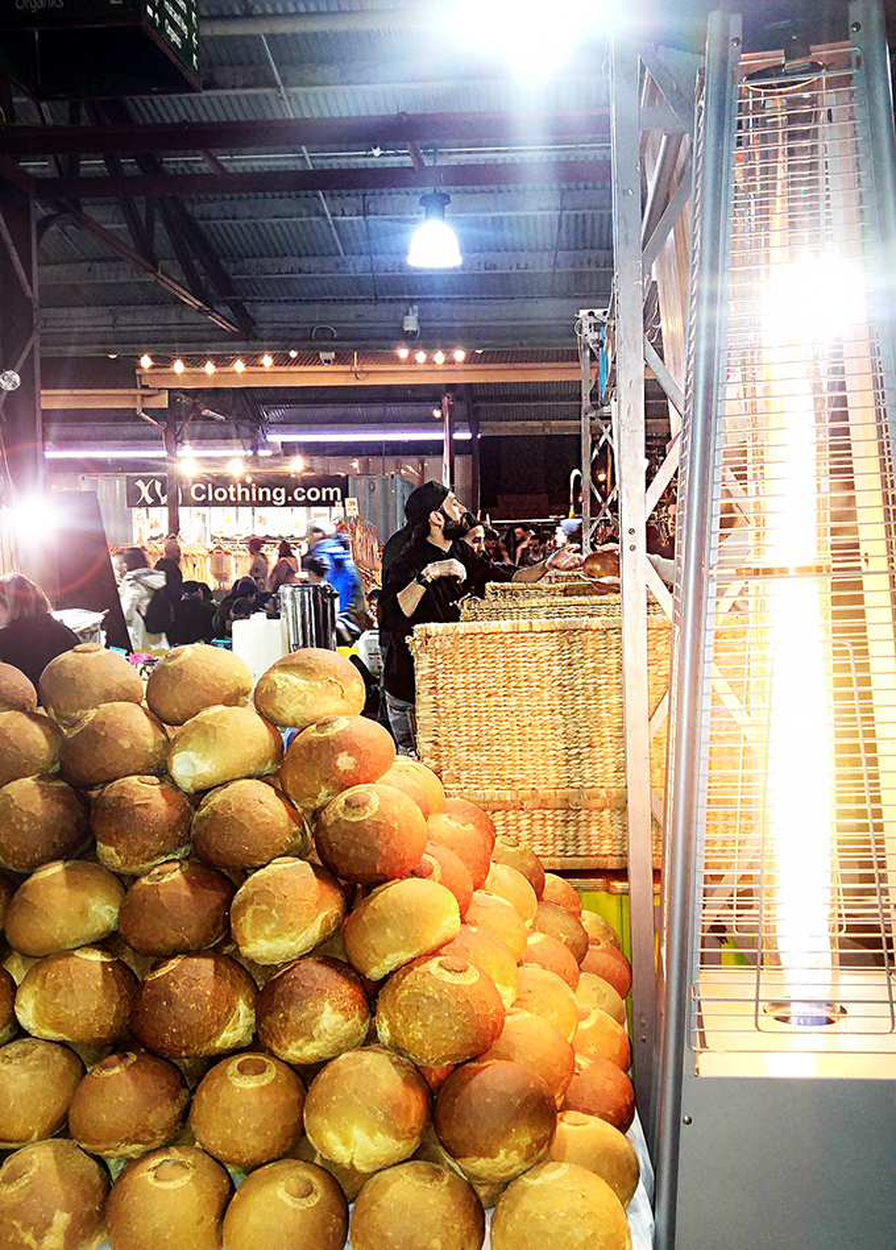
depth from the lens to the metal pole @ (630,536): 2.8 m
